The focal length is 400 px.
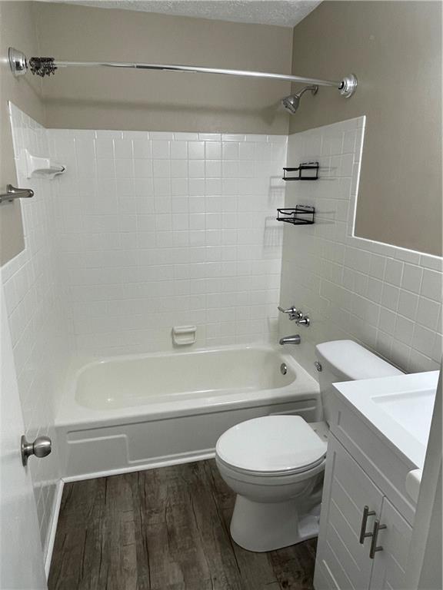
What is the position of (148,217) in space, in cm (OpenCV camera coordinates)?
(-46, -49, 250)

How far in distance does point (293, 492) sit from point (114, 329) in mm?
1566

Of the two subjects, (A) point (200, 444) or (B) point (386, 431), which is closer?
(B) point (386, 431)

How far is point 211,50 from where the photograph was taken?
2.33 meters

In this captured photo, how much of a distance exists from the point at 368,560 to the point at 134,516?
1134 mm

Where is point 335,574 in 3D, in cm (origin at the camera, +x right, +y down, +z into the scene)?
(38, 93, 132)

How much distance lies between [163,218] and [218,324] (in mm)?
838

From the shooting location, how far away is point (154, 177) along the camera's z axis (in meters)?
2.45

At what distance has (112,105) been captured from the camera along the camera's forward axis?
2.29 meters

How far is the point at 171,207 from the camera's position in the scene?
8.28 ft

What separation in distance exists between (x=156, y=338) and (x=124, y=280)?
0.47 m

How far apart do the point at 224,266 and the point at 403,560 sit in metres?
1.98

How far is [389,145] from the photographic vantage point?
5.24ft

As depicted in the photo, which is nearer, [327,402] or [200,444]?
[327,402]

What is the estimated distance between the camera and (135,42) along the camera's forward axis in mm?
2230

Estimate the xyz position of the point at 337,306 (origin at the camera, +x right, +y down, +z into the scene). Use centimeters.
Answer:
(60, 6, 204)

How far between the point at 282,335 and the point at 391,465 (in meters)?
1.87

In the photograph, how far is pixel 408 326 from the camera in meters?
1.53

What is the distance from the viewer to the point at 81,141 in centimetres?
230

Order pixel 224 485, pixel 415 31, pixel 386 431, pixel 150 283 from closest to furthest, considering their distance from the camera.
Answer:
pixel 386 431 < pixel 415 31 < pixel 224 485 < pixel 150 283

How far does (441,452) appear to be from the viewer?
18.4 inches

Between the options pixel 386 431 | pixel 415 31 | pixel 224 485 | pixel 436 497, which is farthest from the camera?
pixel 224 485

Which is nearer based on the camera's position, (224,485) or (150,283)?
(224,485)
